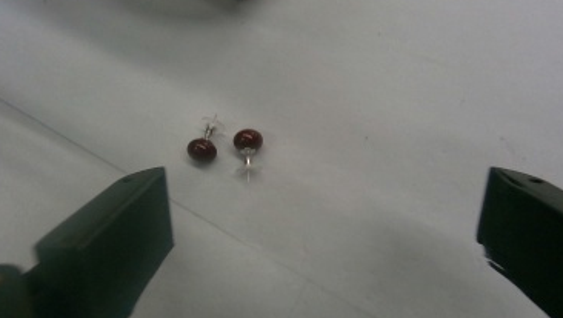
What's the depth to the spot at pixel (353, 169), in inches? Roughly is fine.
Roughly 5 in.
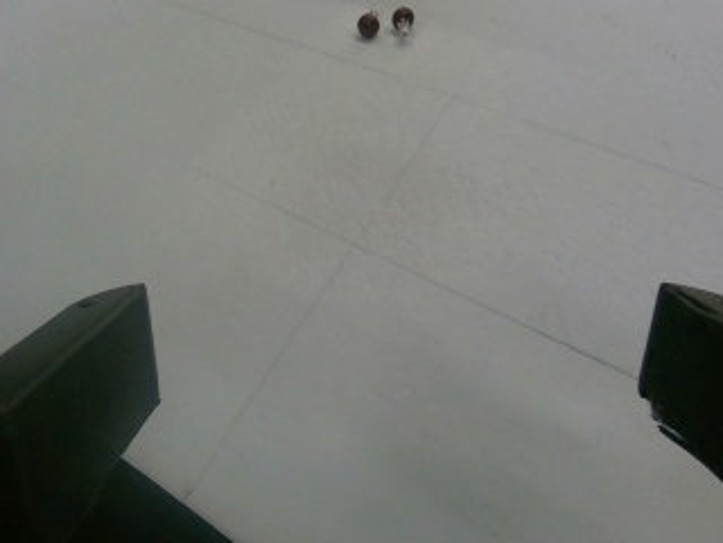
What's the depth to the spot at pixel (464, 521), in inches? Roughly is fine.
Roughly 6 in.
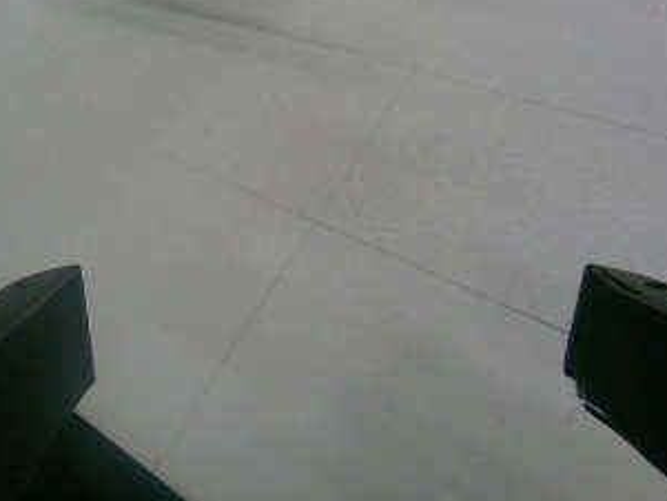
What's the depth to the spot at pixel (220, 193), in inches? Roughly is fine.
Roughly 8 in.
